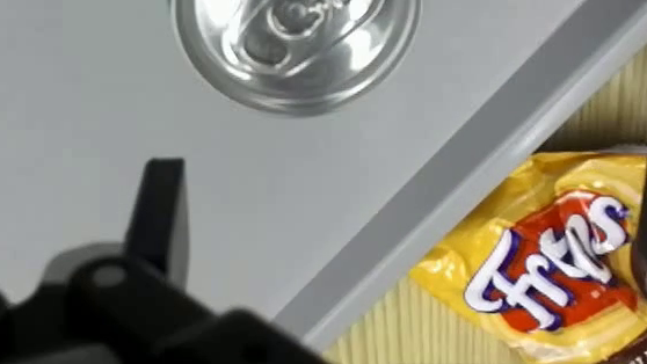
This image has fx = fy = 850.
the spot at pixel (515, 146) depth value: 31.1 cm
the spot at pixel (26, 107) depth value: 30.4 cm
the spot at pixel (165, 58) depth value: 29.7 cm
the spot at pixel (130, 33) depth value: 29.0 cm
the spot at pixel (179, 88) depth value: 30.4 cm
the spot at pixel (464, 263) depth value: 34.6 cm
